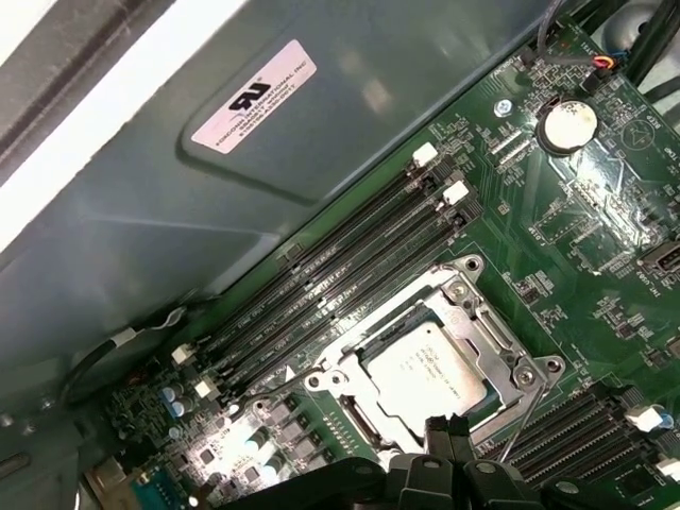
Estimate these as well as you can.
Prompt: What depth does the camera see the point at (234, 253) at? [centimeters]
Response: 18.2

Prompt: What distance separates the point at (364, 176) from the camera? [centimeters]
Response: 19.2

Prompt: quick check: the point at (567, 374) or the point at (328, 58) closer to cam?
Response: point at (328, 58)

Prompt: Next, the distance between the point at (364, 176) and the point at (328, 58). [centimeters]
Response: 9.9

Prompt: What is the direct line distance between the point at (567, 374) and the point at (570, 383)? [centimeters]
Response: 0.4

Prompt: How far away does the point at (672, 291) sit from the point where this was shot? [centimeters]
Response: 16.8

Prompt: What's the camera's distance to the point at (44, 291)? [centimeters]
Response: 10.5

